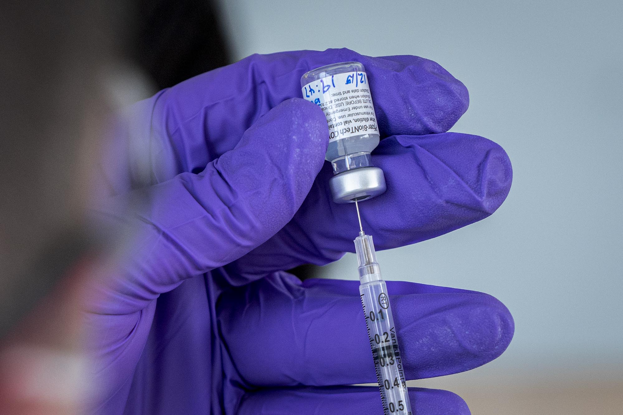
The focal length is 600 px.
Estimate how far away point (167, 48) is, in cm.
20.8
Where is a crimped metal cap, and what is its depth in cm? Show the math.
Pixel: (357, 184)
Opposite edges: (330, 190), (384, 178)
Size in the image = √((384 - 330)² + (190 - 178)²) = 55 px
Physical size ≈ 1.3 cm
Distance from the camera = focal length × physical size / size in the image = 600 × 1.3 / 55 = 14.2 cm
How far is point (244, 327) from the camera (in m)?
0.166
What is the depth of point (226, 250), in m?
0.137
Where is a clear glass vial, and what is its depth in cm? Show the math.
Pixel: (349, 134)
Opposite edges: (334, 63), (362, 199)
Size in the image = √((362 - 334)² + (199 - 63)²) = 139 px
Physical size ≈ 3.3 cm
Distance from the camera = focal length × physical size / size in the image = 600 × 3.3 / 139 = 14.2 cm
